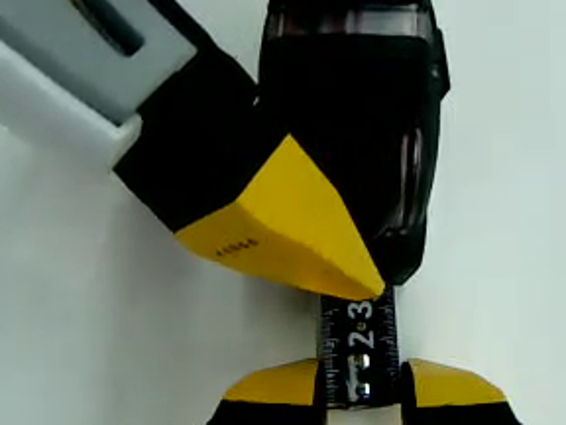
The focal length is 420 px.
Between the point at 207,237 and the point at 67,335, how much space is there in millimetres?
119

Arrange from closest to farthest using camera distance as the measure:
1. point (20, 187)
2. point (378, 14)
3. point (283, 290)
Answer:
point (378, 14) → point (283, 290) → point (20, 187)

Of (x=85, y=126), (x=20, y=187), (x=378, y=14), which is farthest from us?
(x=20, y=187)

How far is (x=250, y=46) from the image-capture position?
0.207 meters

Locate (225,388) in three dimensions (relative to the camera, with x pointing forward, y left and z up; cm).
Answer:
(13.7, 2.2, -6.1)

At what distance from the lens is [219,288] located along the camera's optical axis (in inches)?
6.01

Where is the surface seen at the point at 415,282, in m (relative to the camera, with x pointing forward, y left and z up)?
(0.139, -0.045, -0.025)

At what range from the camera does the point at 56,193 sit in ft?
0.623

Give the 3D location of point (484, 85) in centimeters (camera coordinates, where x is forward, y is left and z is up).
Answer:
(16.8, -9.1, 5.8)

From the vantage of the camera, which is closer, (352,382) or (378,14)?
(378,14)

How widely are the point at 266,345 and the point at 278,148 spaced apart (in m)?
0.087

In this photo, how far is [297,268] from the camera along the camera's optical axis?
0.281 ft

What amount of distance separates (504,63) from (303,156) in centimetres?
15.0

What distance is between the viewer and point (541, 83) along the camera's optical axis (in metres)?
0.163

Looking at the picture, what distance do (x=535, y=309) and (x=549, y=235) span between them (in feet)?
0.100

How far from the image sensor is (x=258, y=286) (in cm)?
15.0

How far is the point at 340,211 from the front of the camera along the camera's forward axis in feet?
0.275

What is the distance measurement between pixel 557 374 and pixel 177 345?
13.5cm

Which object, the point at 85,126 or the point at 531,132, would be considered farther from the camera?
the point at 531,132

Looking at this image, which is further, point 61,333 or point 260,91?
point 61,333

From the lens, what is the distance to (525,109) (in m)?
0.159

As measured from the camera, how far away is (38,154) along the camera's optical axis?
8.09 inches

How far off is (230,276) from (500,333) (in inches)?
3.86
